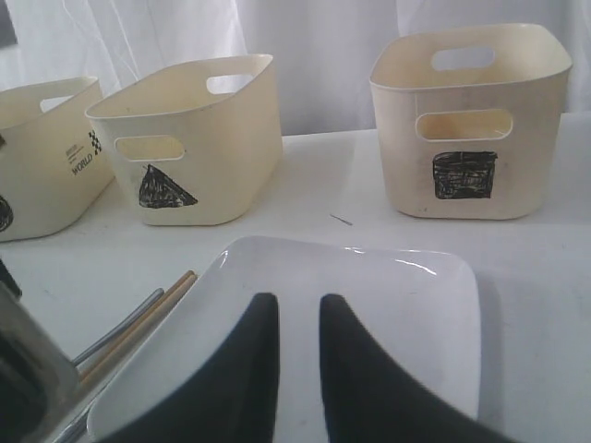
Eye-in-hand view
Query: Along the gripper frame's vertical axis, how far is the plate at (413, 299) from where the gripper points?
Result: It's 14.2 cm down in the gripper's frame.
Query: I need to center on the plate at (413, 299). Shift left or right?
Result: The answer is right.
